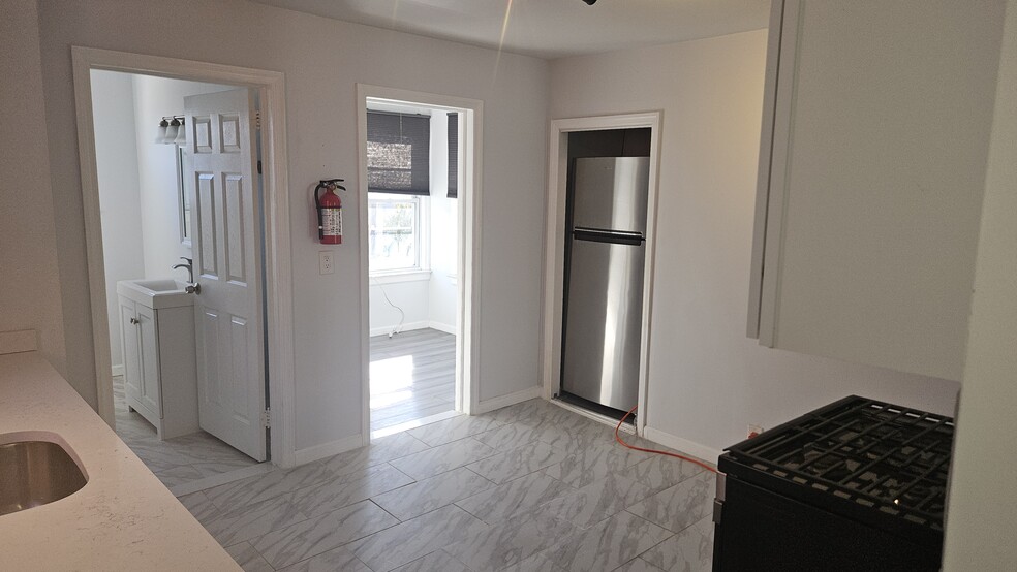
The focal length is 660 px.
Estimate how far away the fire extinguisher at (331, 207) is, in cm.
356.2
